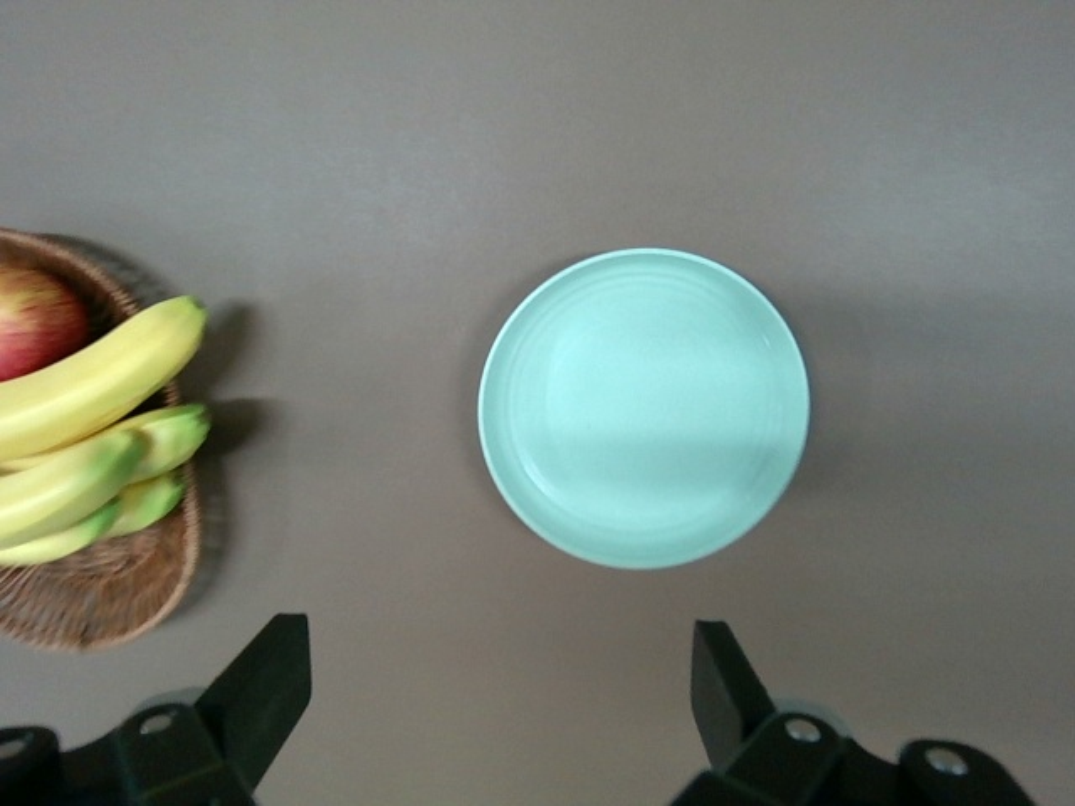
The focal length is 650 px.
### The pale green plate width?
Approximately 0.199 meters.

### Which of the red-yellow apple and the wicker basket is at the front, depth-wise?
The red-yellow apple.

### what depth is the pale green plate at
Approximately 0.416 meters.

